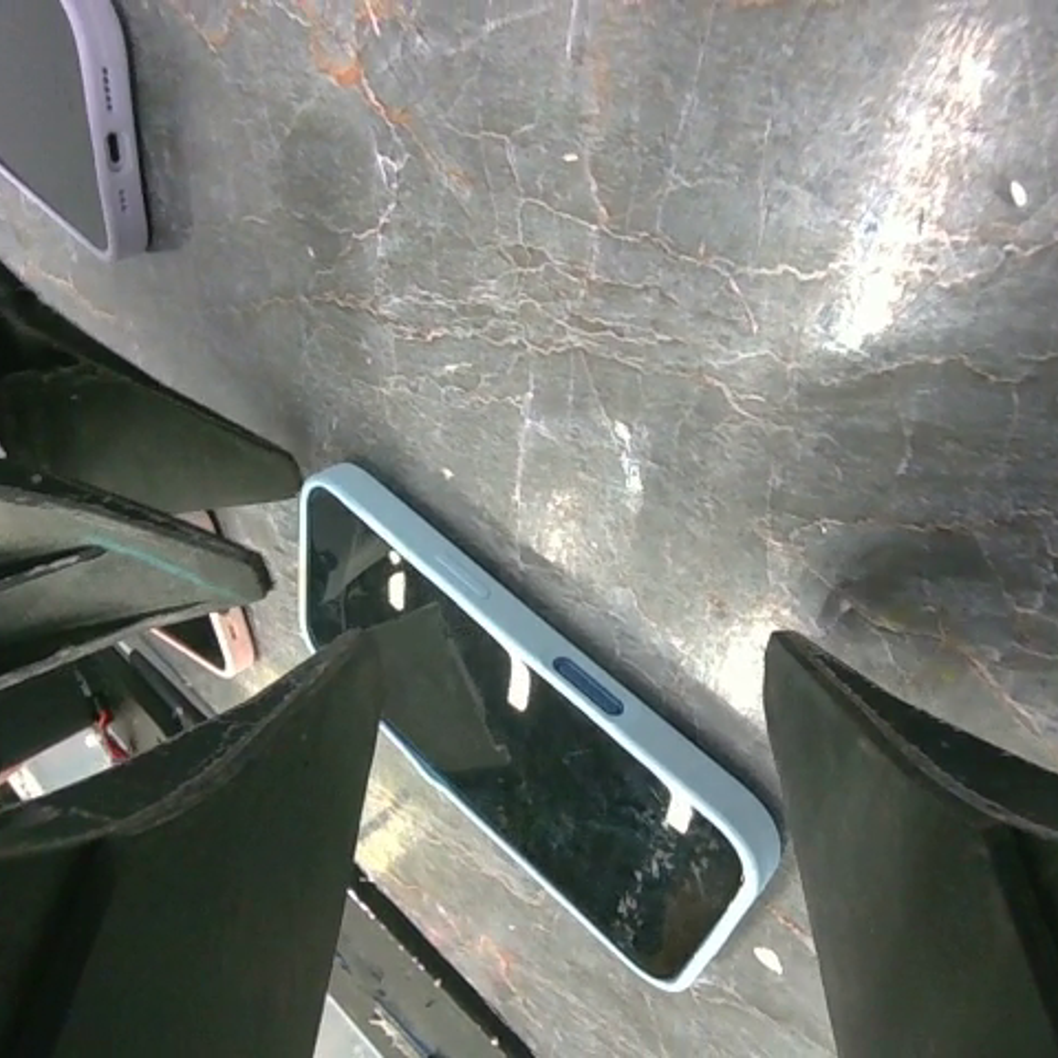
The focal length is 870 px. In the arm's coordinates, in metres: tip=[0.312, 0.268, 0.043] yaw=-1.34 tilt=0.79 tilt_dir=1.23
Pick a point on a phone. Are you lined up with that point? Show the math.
Phone: at (624, 821)
Spot straight below the gripper: (677, 580)
Offset right in the picture ≈ -0.004 m
Offset up in the picture ≈ -0.061 m
Picture right, in the arm's axes = (cos(yaw), sin(yaw)) = (cos(-1.34), sin(-1.34)) = (0.229, -0.973)
Picture up, in the arm's axes = (-sin(yaw), cos(yaw)) = (0.973, 0.229)
Move = offset right × picture right + offset up × picture up = -0.004 × (0.229, -0.973) + (-0.061) × (0.973, 0.229) = (-0.060, -0.010) m
Goal = tip + move = (0.312, 0.268) + (-0.060, -0.010) = (0.252, 0.258) m
Length of the move = √((-0.060)² + (-0.010)²) = 0.061 m
Lined up (within 0.02 m)? 0.061 ≥ 0.02, so no
